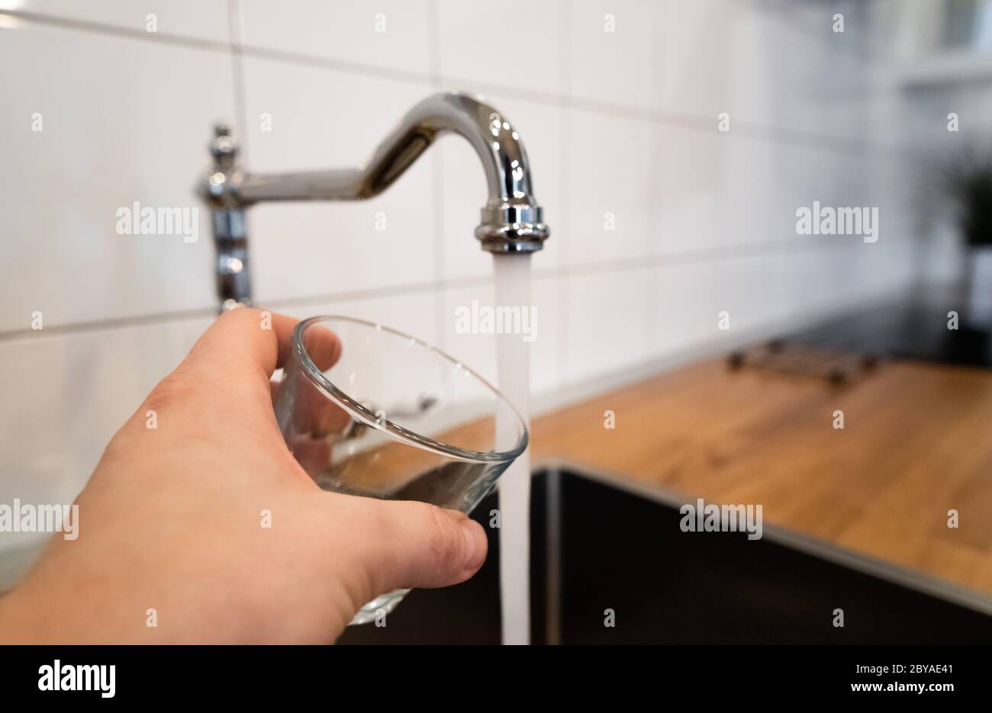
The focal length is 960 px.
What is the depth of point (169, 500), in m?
0.252
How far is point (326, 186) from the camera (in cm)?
38.0
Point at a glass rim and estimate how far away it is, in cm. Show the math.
Location: (387, 423)
Opposite edges: (291, 342), (520, 453)
Size in the image = √((520 − 291)² + (453 − 342)²) = 254 px
True size ≈ 7.2 cm
Distance = focal length × true size ÷ size in the image = 960 × 7.2 ÷ 254 = 27.2 cm
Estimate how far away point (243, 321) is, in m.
0.320
